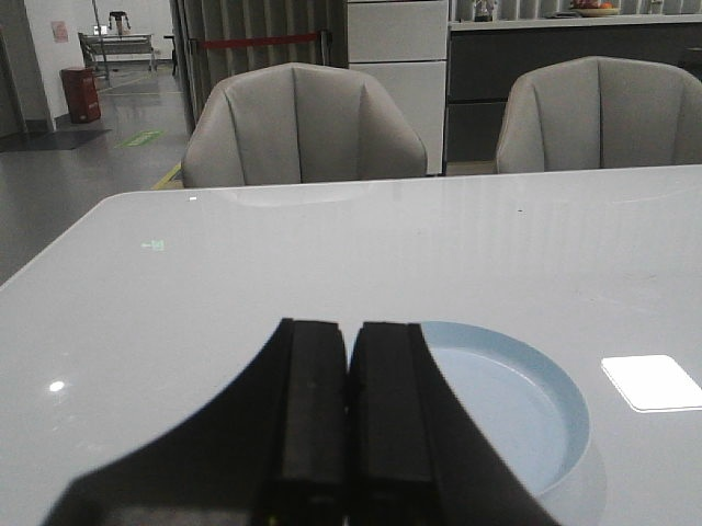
1. what is distance between the spot at 517,388 and the plate at 516,400
1.5 centimeters.
2. How far is the spot at 623,209 from where the picture was taken?
72.8 centimeters.
3. From where this photo was taken, how far away is the plate at 516,400?
38.3 centimeters.
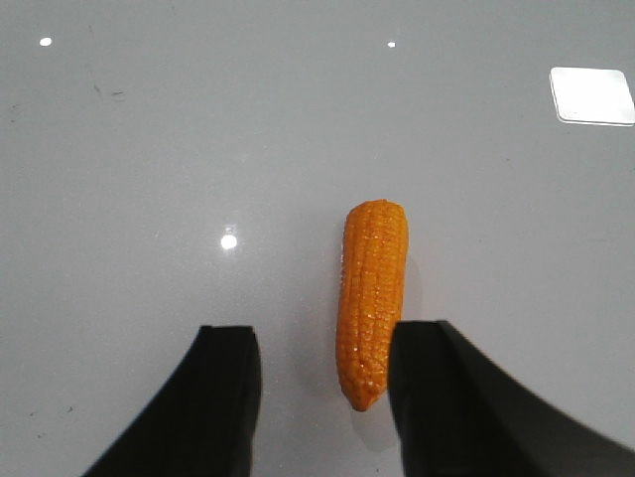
4. what is distance between the corn at 371,297 and the spot at 479,319
8.6 centimeters.
5. How far is the corn at 371,297 from where the picture was taken?
29.5 centimeters.
6. From where this photo was taken, how far away is the spot at 230,332?
10.5 centimeters.
